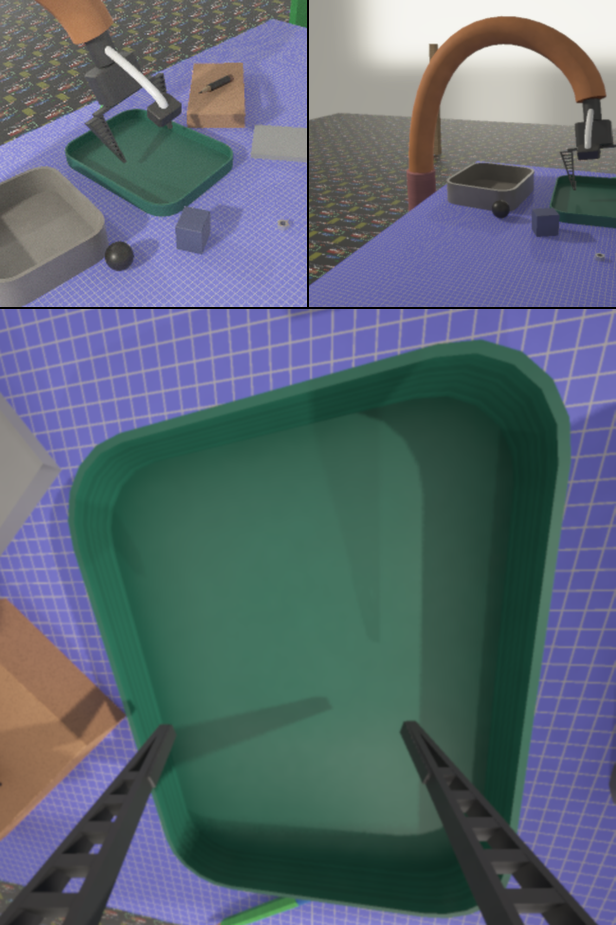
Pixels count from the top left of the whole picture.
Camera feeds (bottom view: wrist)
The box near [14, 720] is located 18.0 centimetres from the end effector's fingertips.
